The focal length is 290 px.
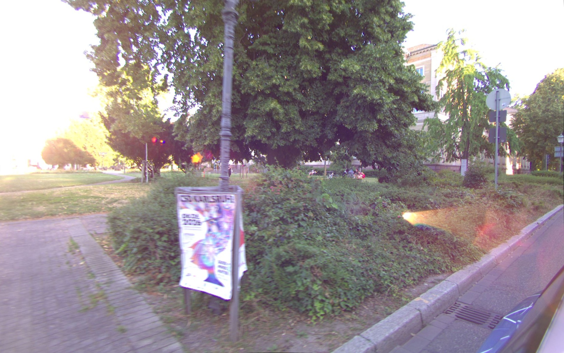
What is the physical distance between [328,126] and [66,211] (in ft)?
27.7

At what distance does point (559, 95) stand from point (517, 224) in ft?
135

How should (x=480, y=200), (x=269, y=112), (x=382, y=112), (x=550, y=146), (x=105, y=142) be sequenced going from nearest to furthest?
(x=480, y=200) → (x=382, y=112) → (x=269, y=112) → (x=105, y=142) → (x=550, y=146)

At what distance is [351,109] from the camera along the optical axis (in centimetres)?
905

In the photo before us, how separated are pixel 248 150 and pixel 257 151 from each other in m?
0.82

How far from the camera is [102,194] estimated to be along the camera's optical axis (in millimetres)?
11212

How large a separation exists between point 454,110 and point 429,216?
32.7 m

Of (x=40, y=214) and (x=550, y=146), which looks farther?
(x=550, y=146)

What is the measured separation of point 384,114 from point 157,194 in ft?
24.8

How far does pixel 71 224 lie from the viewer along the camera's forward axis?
6.56 m

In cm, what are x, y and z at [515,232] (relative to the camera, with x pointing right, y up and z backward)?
(536, -130, -660)

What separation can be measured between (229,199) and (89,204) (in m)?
6.14

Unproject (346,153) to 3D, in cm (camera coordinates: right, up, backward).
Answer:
(254, 70, -1082)

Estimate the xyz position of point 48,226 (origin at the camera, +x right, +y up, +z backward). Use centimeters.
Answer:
(-501, -113, -635)

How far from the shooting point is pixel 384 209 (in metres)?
5.94

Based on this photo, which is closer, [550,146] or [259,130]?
[259,130]

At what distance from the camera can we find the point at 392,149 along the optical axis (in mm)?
9996

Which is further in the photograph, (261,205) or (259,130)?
(259,130)

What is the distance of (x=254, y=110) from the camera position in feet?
32.6

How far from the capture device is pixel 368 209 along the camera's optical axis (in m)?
6.01

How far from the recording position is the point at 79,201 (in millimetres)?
9291

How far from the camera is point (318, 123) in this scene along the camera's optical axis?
10.5 meters

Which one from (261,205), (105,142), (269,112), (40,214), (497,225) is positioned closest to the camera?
(261,205)
